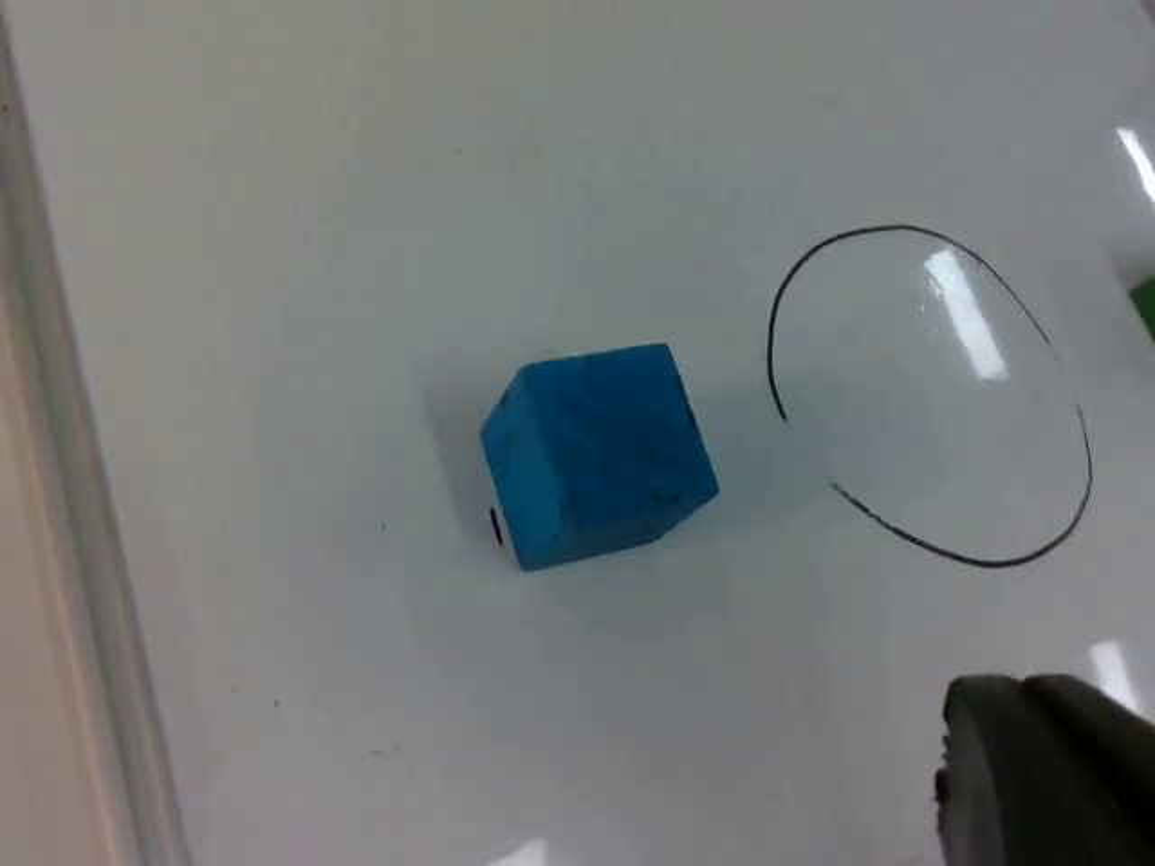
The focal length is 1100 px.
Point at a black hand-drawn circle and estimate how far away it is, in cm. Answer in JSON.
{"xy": [896, 226], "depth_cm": 46.8}
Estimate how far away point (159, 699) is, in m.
0.30
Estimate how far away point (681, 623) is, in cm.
36.2
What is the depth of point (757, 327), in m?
0.42
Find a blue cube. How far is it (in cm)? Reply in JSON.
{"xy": [591, 441], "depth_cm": 31.6}
